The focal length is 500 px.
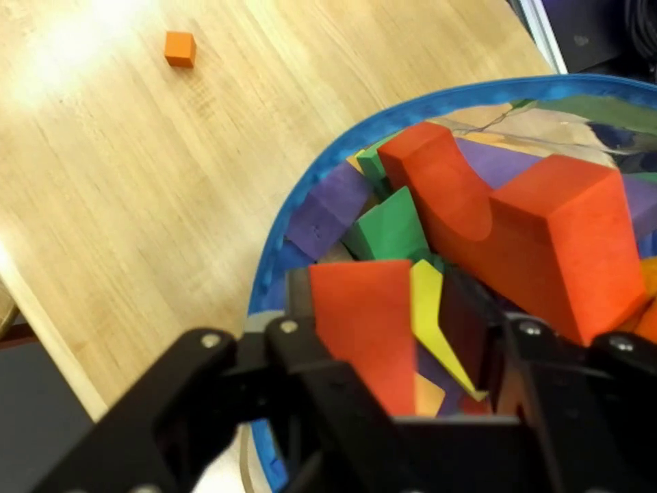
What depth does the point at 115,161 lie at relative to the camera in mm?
490

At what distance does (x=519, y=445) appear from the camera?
0.092m

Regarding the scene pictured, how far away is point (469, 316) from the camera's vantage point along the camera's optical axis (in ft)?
0.494

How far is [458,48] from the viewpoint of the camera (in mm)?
540

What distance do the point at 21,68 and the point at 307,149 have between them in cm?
29.8

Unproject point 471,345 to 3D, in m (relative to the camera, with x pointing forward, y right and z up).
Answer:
(0.150, 0.041, -0.029)

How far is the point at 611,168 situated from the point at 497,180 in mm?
105

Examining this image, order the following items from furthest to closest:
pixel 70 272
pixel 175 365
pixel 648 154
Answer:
1. pixel 70 272
2. pixel 648 154
3. pixel 175 365

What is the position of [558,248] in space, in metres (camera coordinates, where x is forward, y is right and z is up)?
(0.202, 0.088, -0.001)

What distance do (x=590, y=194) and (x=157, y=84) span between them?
429 millimetres

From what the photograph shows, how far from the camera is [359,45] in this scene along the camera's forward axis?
1.726 ft

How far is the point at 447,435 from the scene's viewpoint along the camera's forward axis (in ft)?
0.305

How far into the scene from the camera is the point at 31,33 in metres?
0.483

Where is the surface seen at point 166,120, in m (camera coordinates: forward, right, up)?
(0.498, -0.164, 0.127)

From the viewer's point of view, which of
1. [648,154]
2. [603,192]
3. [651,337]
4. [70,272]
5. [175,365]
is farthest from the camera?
[70,272]

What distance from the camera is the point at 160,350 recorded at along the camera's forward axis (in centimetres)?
49.7

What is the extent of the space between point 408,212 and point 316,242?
62mm

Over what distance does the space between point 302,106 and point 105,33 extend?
0.695 feet

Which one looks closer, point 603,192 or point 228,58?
point 603,192

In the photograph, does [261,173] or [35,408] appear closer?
[261,173]

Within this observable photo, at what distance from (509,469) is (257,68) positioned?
0.490 metres

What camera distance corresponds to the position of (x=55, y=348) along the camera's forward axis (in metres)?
0.481
